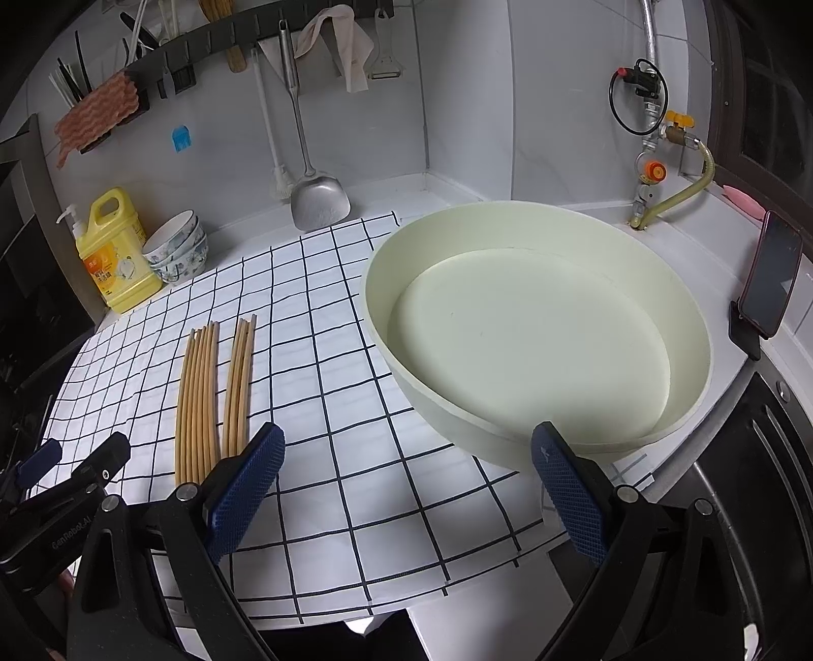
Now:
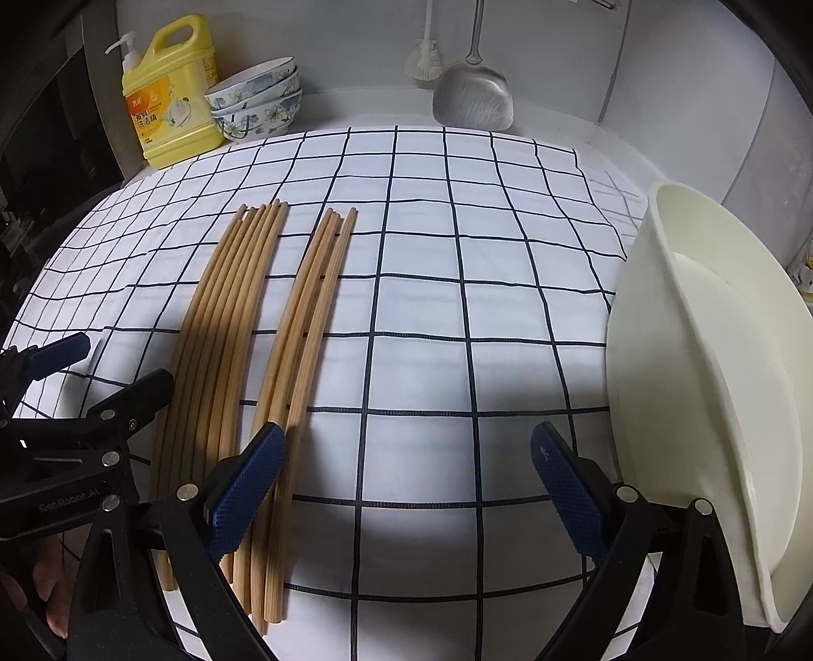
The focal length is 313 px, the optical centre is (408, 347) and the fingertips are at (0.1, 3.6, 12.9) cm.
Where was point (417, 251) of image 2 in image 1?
[289, 327]
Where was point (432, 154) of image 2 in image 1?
[295, 260]
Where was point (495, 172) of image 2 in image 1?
[336, 256]
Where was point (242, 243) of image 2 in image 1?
[198, 351]
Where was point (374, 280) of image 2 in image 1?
[269, 350]
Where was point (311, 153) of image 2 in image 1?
[223, 283]
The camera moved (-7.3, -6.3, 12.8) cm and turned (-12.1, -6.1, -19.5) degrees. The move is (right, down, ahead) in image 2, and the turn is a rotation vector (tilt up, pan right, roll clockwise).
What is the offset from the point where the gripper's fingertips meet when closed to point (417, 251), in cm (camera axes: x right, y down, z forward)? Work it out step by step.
In image 1: (289, 327)
Lens distortion: too large to triangulate
Depth by eye ≈ 18.1 cm
Right of the camera ≈ 0.6 cm
Down from the camera ≈ -5.7 cm
Offset = (right, down, depth) − fingertips = (0.6, -5.7, 18.1) − (0.1, 3.6, 12.9) = (0.5, -9.3, 5.2) cm
Between the fingers? no
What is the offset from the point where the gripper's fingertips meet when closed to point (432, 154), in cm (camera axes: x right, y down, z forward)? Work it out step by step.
In image 1: (295, 260)
Lens distortion: too large to triangulate
Depth by eye ≈ 24.3 cm
Right of the camera ≈ 2.2 cm
Down from the camera ≈ -17.4 cm
Offset = (right, down, depth) − fingertips = (2.2, -17.4, 24.3) − (0.1, 3.6, 12.9) = (2.1, -21.0, 11.4) cm
Between the fingers? no
